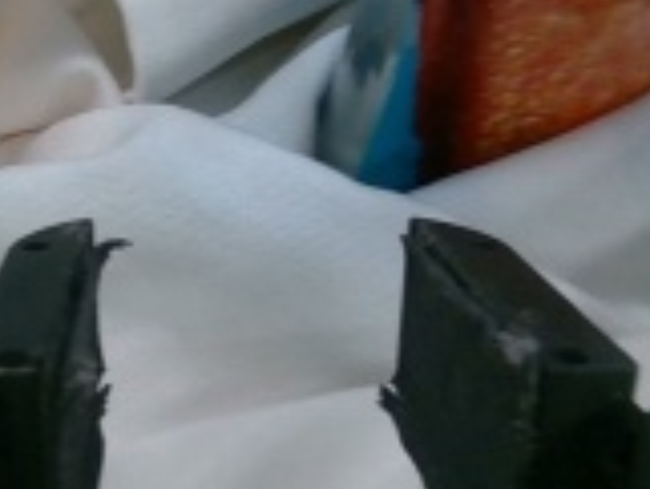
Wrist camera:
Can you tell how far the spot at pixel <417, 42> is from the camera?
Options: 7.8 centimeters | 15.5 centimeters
15.5 centimeters
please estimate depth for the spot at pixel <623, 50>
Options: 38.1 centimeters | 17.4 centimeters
17.4 centimeters
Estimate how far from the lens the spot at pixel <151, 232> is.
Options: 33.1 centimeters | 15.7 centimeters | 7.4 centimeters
15.7 centimeters
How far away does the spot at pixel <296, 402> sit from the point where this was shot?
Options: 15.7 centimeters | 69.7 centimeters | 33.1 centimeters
15.7 centimeters
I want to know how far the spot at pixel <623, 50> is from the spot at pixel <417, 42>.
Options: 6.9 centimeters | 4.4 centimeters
4.4 centimeters
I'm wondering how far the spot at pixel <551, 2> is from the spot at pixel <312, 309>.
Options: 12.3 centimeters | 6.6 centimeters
6.6 centimeters
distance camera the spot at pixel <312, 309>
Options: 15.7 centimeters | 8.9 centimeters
15.7 centimeters
